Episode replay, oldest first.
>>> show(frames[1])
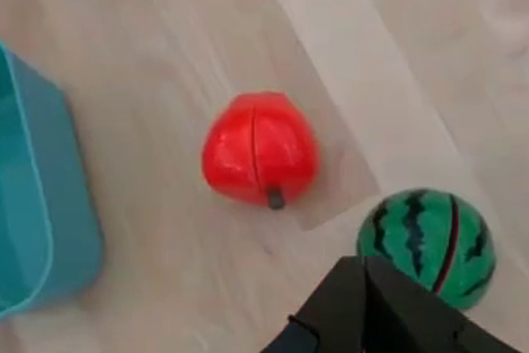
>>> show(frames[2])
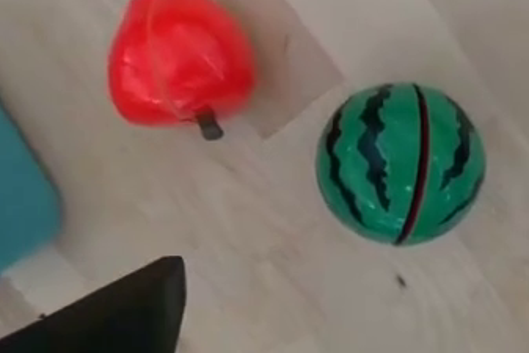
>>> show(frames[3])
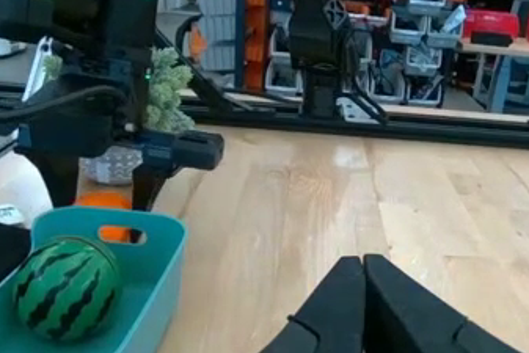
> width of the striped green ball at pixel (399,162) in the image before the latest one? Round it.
Around 6 centimeters across.
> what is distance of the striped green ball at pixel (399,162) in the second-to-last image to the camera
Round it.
The striped green ball at pixel (399,162) in the second-to-last image sits about 17 centimeters away.
